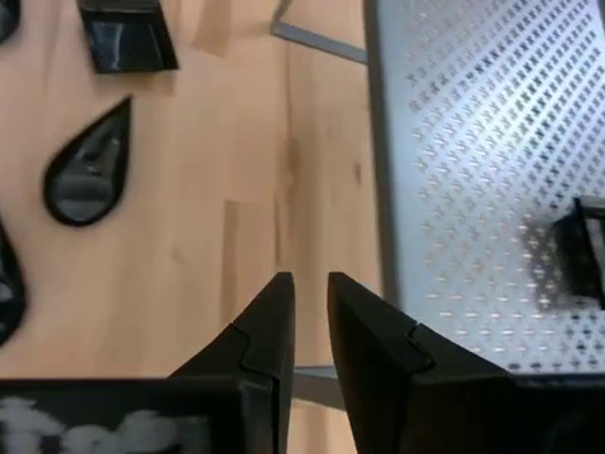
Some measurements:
measured depth of point (546, 242) (metres) = 0.24
measured depth of point (450, 235) (metres) = 0.20
measured depth of point (322, 230) (metres) = 0.35
measured depth of point (71, 165) (metres) = 0.26
